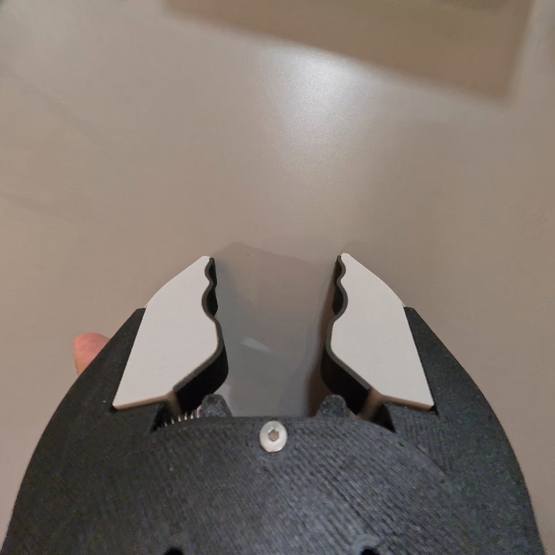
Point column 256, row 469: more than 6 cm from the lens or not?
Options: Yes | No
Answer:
No
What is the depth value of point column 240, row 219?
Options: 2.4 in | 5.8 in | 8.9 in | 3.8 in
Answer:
5.8 in
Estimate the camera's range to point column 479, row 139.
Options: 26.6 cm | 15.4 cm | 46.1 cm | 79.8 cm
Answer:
15.4 cm
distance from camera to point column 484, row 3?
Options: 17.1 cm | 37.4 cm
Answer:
17.1 cm
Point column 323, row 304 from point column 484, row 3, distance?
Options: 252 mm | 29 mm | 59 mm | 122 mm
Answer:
252 mm
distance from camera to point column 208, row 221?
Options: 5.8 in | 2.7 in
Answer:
5.8 in
